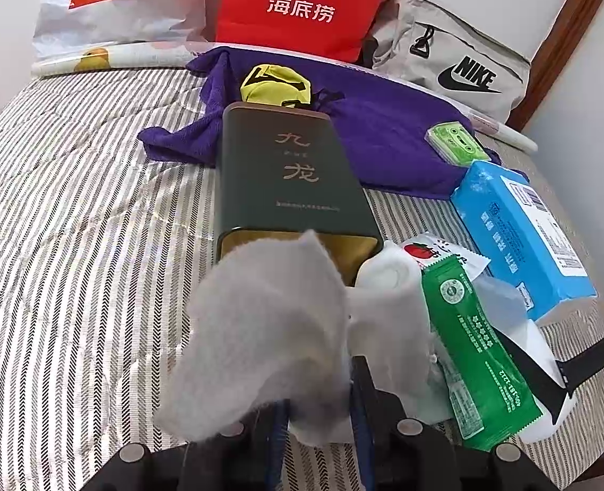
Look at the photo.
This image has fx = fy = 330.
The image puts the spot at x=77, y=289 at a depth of 15.7 cm.
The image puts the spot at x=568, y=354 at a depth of 23.0 cm.
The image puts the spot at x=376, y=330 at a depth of 13.4 cm.
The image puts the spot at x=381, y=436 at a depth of 6.9 cm.
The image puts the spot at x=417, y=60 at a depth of 44.8 cm.
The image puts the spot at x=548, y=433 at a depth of 13.8 cm.
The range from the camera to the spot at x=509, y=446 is 5.7 cm.
